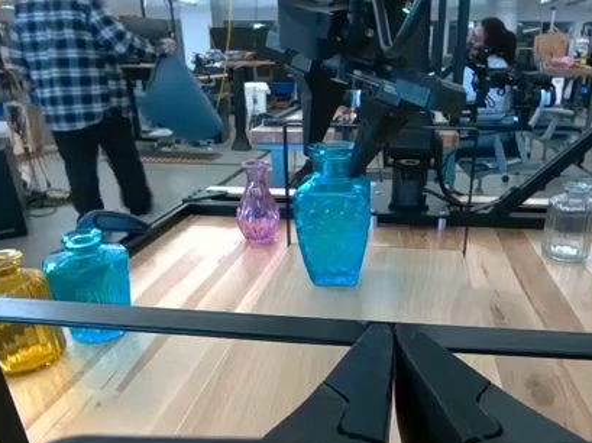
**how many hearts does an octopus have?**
an octopus has three hearts.

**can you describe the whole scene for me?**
a wooden tabletop with a dark frame around it has several coloured glass vessels on it, with another robot arm reaching in from the far side. behind it is a busy workspace with desks, chairs and equipment. a person in a plaid shirt is standing on the left, and another person is further back on the right.

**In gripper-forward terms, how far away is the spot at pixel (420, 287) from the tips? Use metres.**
~0.410m.

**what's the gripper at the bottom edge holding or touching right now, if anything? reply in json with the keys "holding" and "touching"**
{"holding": null, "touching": null}

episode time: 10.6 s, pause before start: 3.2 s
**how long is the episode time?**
10.6 s

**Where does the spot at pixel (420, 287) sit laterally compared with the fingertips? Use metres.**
0.067m to the right.

